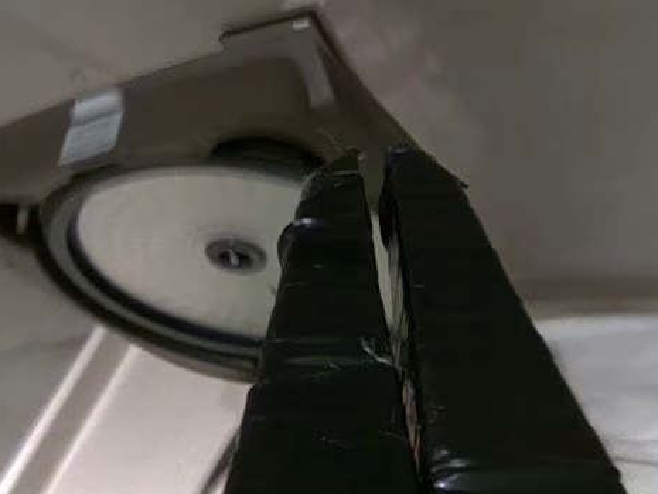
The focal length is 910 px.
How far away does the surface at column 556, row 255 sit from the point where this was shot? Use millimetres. 749
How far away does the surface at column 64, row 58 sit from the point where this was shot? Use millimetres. 788
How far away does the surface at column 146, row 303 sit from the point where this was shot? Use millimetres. 551
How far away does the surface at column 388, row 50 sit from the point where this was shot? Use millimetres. 646
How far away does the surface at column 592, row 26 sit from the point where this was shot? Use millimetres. 566
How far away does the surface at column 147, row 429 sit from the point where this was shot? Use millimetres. 893
